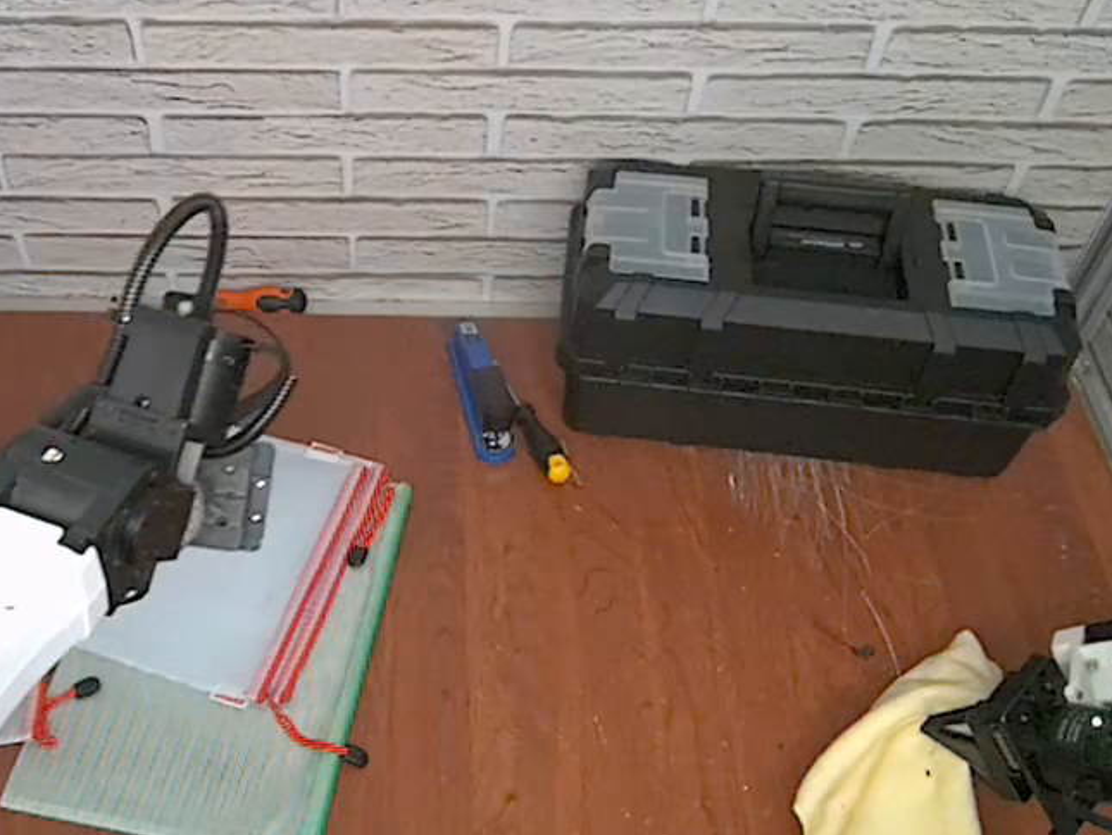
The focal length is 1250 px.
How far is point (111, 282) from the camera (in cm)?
125.2
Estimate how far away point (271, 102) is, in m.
1.09
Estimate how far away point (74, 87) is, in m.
1.08
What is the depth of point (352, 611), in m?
1.02
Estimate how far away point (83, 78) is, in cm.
107.9
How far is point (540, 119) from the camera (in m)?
1.11
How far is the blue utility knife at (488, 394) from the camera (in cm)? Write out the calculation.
Actual size ≈ 14.4 cm
Endpoints: (466, 320), (509, 468)
Apparent size = √((509 - 466)² + (468 - 320)²) = 154 px
Depth = focal length × actual size / apparent size = 1250 × 14.4 / 154 = 116.9 cm
